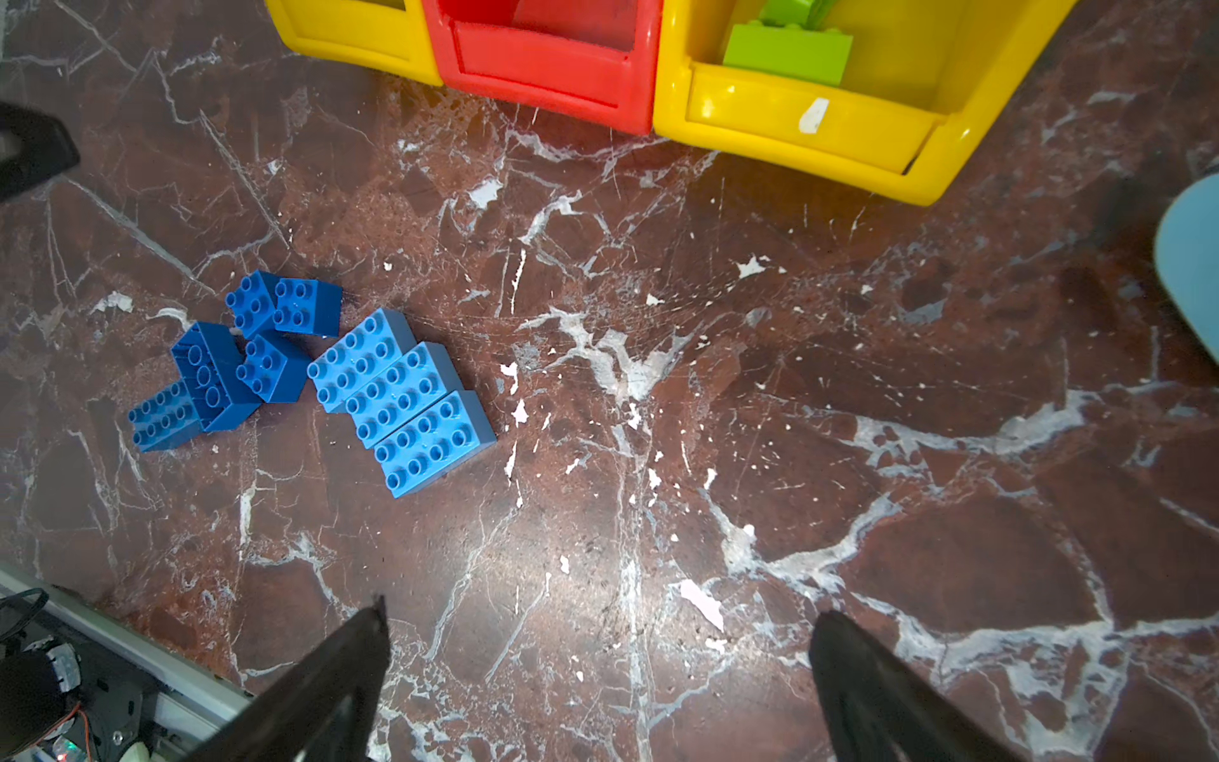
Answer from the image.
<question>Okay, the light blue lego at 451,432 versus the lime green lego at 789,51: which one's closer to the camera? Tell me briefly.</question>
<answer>That would be the lime green lego.</answer>
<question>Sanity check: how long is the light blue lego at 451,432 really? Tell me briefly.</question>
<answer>6.8 cm or so.</answer>
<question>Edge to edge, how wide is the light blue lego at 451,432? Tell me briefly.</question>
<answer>3.3 cm</answer>
